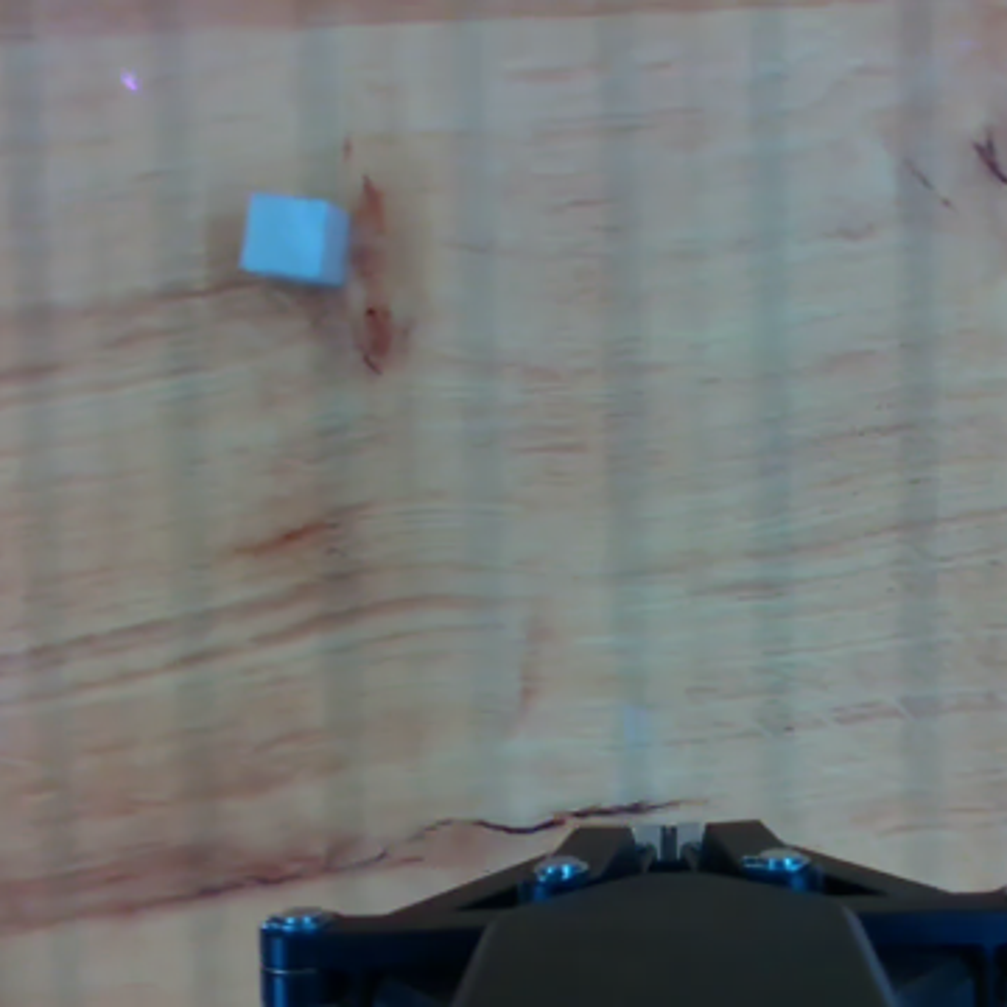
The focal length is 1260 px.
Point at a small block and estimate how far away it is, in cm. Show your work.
Position in the image: (292, 250)
Opposite edges: (246, 233), (346, 246)
Size in the image = sqrt((346 - 246)^2 + (246 - 233)^2) = 101 px
True size: about 2.5 cm
Depth = focal length * true size / size in the image = 1260 * 2.5 / 101 = 31.2 cm
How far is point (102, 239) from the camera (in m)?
0.344
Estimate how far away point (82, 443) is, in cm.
34.7
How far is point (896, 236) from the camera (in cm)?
34.3
